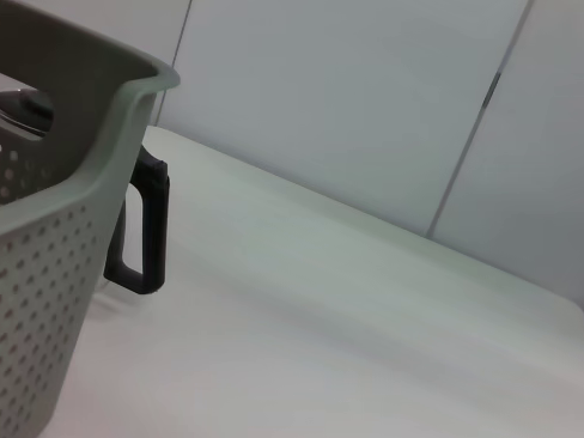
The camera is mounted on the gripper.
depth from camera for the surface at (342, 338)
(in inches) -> 22.8 inches
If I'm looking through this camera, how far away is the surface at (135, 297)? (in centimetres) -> 53.1 centimetres
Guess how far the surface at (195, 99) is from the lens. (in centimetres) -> 94.4 centimetres
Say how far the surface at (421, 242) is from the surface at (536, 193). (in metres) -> 0.145 metres
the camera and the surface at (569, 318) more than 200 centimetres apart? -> no
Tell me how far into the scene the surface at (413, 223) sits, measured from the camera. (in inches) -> 35.5 inches
